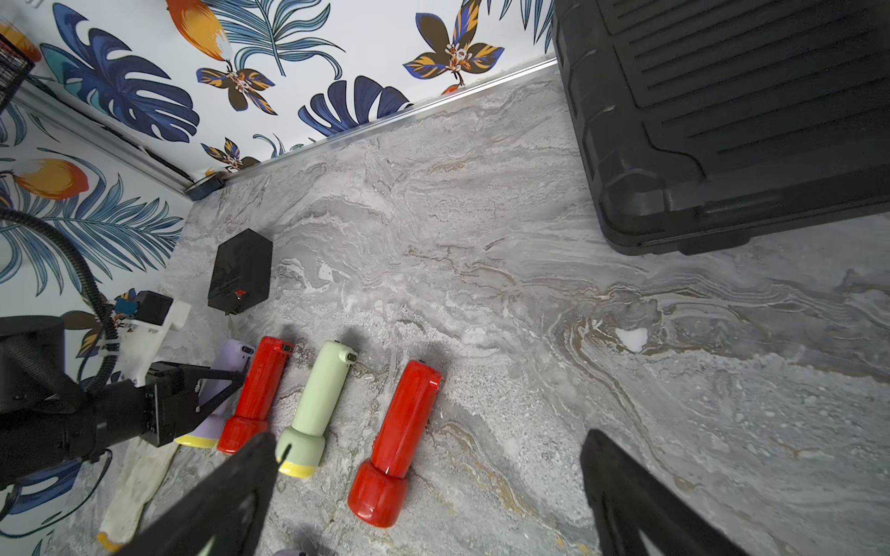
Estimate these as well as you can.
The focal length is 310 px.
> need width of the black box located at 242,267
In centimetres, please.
My estimate is 8.3 cm.
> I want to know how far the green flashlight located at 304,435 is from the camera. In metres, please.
Estimated at 0.308 m.
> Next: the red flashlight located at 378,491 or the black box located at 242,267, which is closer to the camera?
Looks like the red flashlight.
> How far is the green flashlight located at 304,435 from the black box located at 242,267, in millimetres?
roughly 250 mm
